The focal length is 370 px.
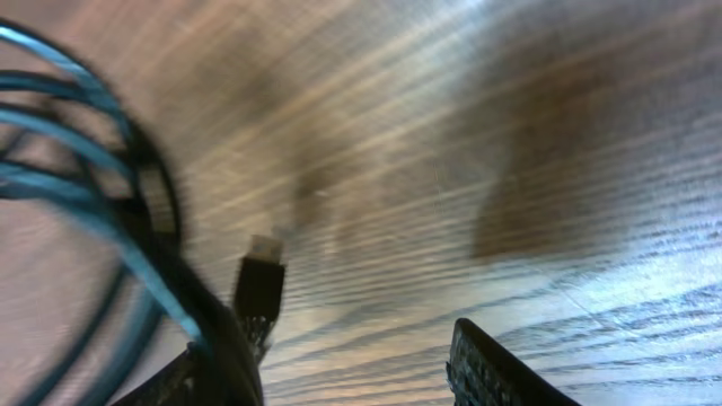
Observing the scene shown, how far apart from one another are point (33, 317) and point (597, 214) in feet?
1.55

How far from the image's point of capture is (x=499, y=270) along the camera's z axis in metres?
0.11

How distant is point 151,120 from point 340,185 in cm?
9.3

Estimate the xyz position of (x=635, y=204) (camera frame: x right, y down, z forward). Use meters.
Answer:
(0.067, 0.001, 0.087)

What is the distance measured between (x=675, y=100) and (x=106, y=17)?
0.19 meters

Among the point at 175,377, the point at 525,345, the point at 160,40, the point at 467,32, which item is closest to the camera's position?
the point at 175,377

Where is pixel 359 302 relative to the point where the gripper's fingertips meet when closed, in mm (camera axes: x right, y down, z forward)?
(1, 4, 47)

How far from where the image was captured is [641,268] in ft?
0.30

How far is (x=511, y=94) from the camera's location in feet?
0.30

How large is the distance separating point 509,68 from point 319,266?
9.5 cm

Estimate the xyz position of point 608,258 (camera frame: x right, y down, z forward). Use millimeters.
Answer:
(65, 15, 95)

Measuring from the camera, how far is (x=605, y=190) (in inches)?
3.50

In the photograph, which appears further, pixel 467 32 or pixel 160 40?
pixel 160 40

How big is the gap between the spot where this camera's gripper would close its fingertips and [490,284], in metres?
0.05

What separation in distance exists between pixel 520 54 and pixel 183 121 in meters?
0.12

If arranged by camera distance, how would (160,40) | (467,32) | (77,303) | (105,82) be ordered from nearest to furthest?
(467,32) → (160,40) → (105,82) → (77,303)

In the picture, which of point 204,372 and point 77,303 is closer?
point 204,372

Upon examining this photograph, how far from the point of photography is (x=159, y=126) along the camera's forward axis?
0.15 meters

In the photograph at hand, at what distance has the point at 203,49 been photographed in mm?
128

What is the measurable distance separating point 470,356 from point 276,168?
0.09m

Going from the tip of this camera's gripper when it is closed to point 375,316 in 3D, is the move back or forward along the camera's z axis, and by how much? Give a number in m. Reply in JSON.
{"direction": "forward", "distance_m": 0.046}

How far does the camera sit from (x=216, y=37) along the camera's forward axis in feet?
0.41

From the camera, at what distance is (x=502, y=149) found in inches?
3.79

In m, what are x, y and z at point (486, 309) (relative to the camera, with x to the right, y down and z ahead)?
(0.041, 0.035, 0.117)

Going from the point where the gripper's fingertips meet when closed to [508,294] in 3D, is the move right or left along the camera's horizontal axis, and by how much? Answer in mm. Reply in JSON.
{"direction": "right", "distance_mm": 46}

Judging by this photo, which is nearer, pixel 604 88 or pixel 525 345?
pixel 604 88

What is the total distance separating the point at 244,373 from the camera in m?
0.08
